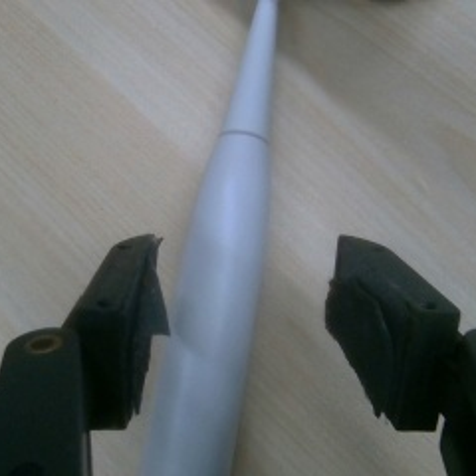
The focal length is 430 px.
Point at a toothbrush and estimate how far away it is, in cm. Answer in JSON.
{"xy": [189, 449], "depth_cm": 11.5}
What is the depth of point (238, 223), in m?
0.129
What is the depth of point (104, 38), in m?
0.158
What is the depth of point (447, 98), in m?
0.146
